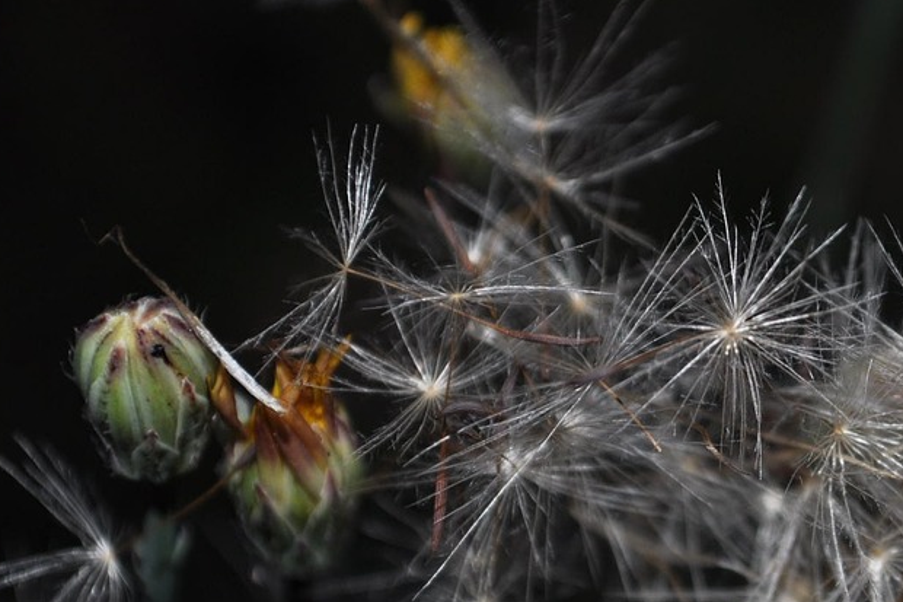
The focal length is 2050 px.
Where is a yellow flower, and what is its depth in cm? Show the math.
Position in the image: (299, 467)
Edge pixels: (292, 570), (305, 360)
Size in the image = √((305 − 292)² + (570 − 360)²) = 210 px
Actual size ≈ 1.1 cm
Distance from the camera = focal length × actual size / size in the image = 2050 × 1.1 / 210 = 10.7 cm
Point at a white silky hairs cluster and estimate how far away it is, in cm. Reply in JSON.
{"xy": [699, 449], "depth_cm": 12.0}
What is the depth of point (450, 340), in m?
0.12
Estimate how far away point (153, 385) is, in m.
0.11
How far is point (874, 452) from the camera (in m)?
0.12
